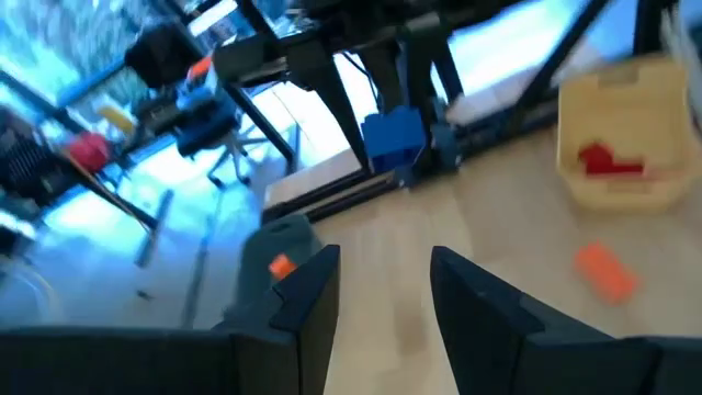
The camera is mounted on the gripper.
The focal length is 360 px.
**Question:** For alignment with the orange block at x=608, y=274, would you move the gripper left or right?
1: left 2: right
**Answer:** 2

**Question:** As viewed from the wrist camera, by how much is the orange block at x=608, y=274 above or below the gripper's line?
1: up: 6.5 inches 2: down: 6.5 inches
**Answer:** 2

